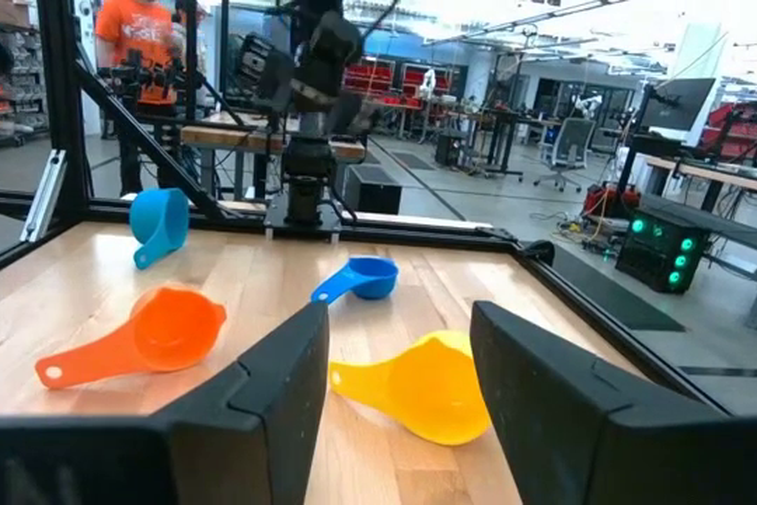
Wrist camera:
To bring the orange measuring cup @ (163, 341) into the middle of the view after focusing on the yellow cup @ (419, 386), should I tell the operator to pan left or right? Answer: left
Sweeping a sheet leftward across the whole view, which ends up covered last: the yellow cup @ (419, 386) or the handle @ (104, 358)? Answer: the handle
